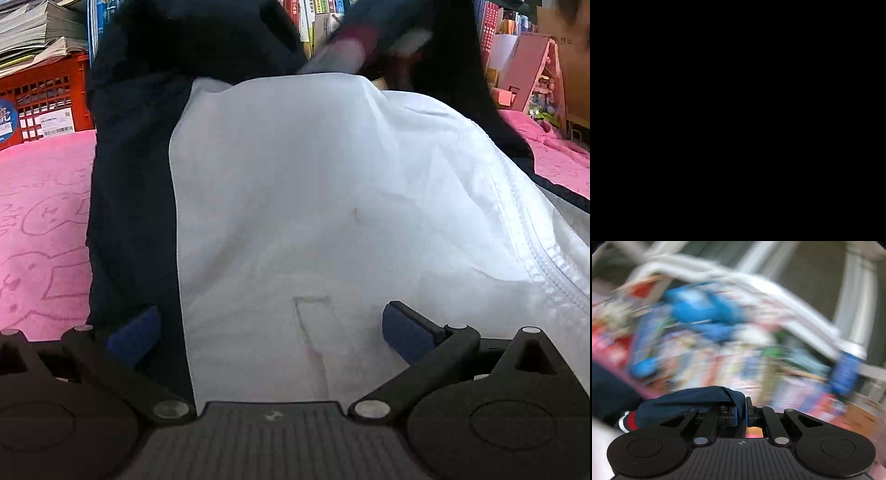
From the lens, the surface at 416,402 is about 0.06 m away.
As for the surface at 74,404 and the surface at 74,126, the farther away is the surface at 74,126.
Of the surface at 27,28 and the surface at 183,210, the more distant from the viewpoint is the surface at 27,28.
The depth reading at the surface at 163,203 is 0.14 m.
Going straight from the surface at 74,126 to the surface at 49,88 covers 0.08 m.
